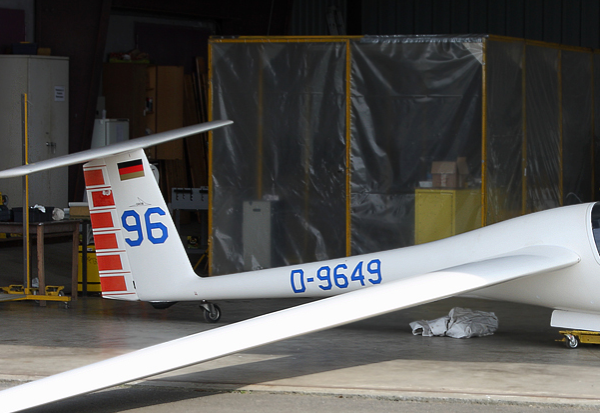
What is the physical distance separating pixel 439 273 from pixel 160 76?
43.1 ft

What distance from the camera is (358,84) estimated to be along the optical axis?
42.8 feet

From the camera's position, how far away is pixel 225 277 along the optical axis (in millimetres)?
10467

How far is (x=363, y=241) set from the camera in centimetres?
1303

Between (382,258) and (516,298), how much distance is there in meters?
1.18

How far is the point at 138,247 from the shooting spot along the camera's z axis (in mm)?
10143

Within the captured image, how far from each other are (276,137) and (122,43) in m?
9.04

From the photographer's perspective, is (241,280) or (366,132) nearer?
(241,280)

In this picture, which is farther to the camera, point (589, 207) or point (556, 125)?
point (556, 125)

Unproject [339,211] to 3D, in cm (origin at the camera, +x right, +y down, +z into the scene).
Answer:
(44, 6, 1312)

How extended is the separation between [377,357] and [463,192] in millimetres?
3723

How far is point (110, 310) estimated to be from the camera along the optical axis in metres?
12.3

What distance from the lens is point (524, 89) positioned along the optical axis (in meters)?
13.6

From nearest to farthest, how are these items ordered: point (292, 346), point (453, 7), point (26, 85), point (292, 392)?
point (292, 392) → point (292, 346) → point (26, 85) → point (453, 7)

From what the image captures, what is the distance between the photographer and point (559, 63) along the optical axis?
580 inches

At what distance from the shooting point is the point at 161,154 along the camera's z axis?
2078 centimetres

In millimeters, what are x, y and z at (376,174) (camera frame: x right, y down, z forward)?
(844, -349, 13046)

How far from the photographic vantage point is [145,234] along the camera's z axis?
10.1 metres

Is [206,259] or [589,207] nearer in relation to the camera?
[589,207]

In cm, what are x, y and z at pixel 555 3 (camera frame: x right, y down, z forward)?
(552, -437, 2569)

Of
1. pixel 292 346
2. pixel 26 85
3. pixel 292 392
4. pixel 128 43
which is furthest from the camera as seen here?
pixel 128 43

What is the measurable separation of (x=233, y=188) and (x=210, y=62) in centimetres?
147

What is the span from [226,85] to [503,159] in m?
3.22
